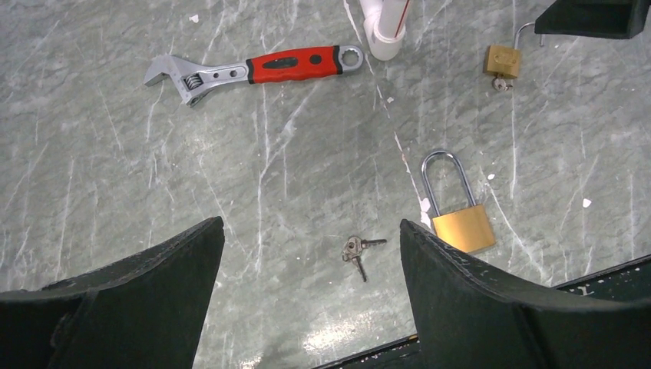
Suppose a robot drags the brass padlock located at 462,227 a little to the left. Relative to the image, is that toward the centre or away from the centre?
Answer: toward the centre
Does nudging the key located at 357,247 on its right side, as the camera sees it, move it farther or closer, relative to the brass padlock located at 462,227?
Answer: farther
